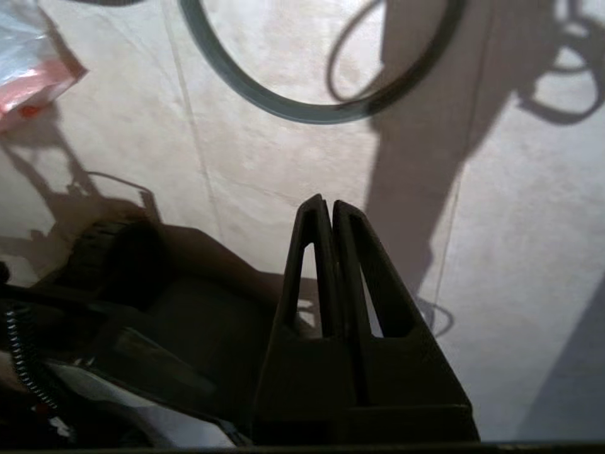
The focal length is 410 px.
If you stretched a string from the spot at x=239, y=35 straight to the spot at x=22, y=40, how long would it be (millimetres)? approx. 231 millimetres
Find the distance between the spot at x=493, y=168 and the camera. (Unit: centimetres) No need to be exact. approx. 42 centimetres
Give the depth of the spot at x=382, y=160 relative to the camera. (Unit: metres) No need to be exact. approx. 0.45 metres
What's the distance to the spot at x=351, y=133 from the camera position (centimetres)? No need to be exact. approx. 44 centimetres
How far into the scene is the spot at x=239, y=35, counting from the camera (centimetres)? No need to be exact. approx. 40 centimetres
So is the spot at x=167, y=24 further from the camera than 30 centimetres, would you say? yes
